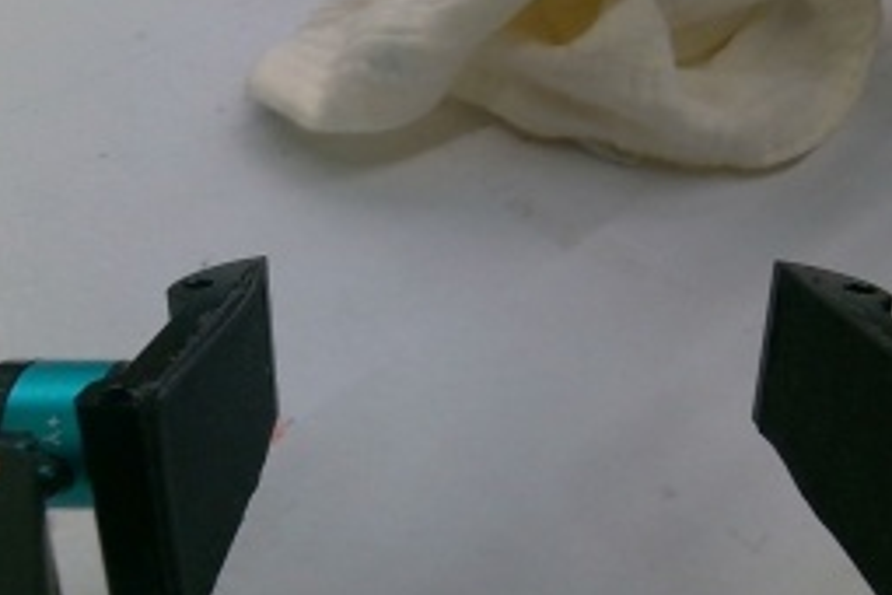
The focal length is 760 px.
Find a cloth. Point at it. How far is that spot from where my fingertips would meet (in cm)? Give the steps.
Where the fingertips would meet: pixel (513, 316), depth ≈ 11.2 cm
Cloth: pixel (613, 47), depth ≈ 22.0 cm
Ahead = object depth - fingertip depth = 22.0 - 11.2 = 10.8 cm
Right of the fingertips ≈ 4.0 cm
Down from the fingertips ≈ -7.2 cm
Distance = √(ahead² + right² + down²) = √(10.8² + 4.0² + (-7.2)²) = 13.6 cm
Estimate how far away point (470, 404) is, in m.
0.17
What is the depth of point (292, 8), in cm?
29.0
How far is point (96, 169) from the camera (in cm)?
22.6
